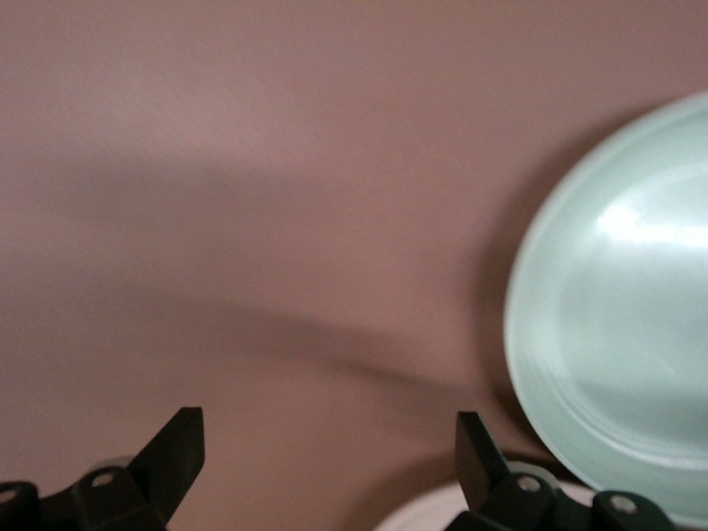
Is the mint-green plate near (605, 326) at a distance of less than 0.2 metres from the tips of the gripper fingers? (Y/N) Y.
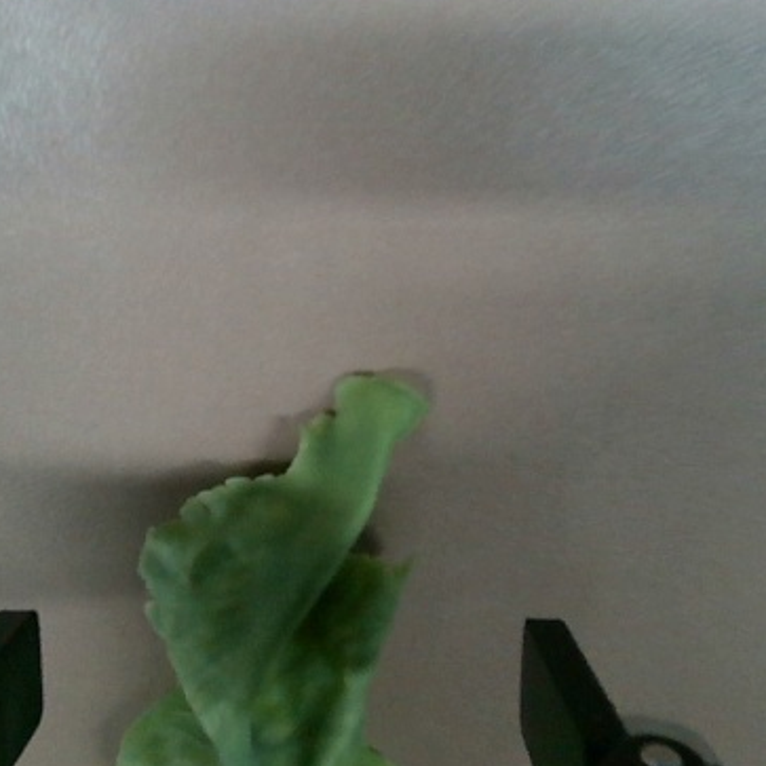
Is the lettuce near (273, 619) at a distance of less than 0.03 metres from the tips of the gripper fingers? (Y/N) Y.
